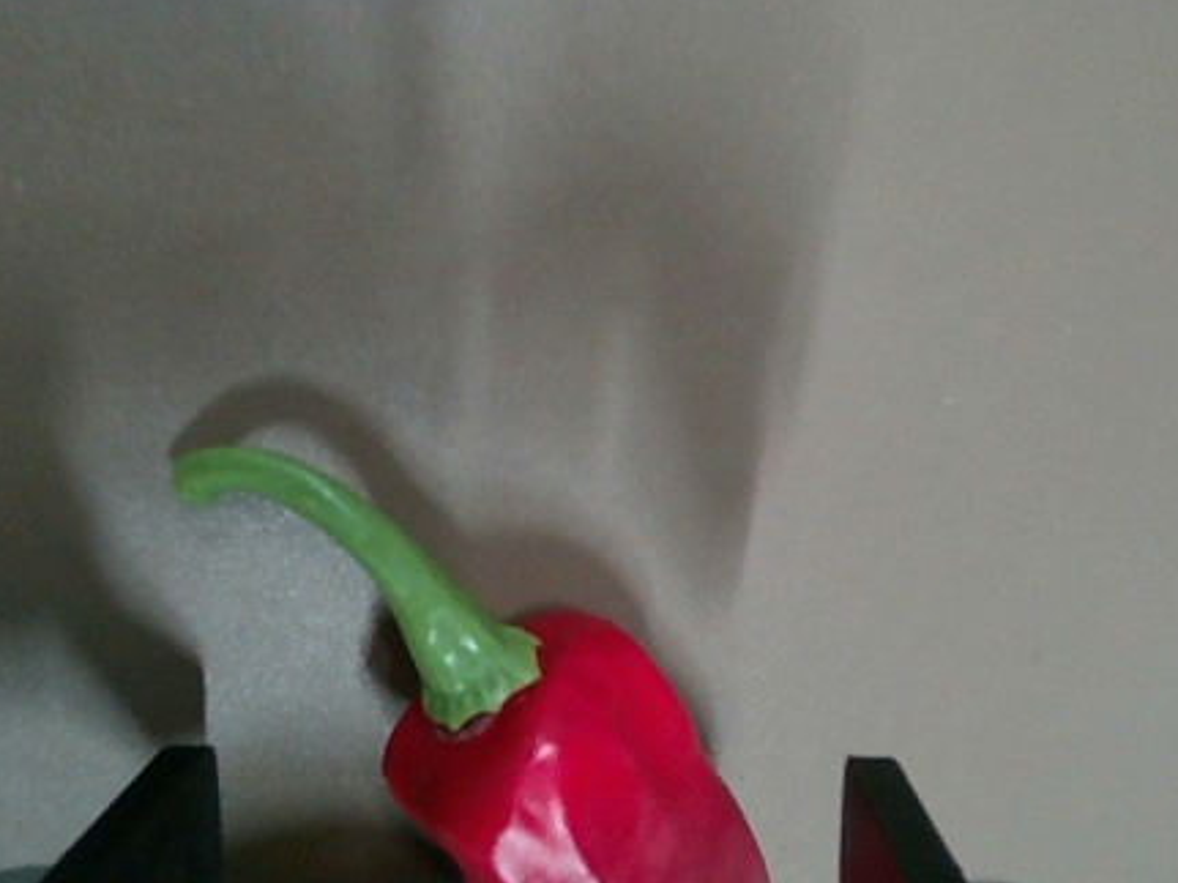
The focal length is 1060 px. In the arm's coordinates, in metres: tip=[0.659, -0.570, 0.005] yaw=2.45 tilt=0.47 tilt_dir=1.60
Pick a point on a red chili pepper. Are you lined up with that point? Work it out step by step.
Red chili pepper: pixel (545, 758)
Spot straight below the gripper: (532, 816)
Gap right in the picture: about -0.002 m
Gap up in the picture: about 0.029 m
Picture right, in the arm's axes = (cos(yaw), sin(yaw)) = (cos(2.45), sin(2.45)) = (-0.770, 0.638)
Picture up, in the arm's axes = (-sin(yaw), cos(yaw)) = (-0.638, -0.770)
Move = gap right * picture right + gap up * picture up = -0.002 * (-0.770, 0.638) + 0.029 * (-0.638, -0.770) = (-0.017, -0.024) m
New position = tip + move = (0.659, -0.570) + (-0.017, -0.024) = (0.642, -0.594) m
Length of the move = sqrt((-0.017)^2 + (-0.024)^2) = 0.029 m
Lined up (within 0.02 m)? 0.029 >= 0.02, so no
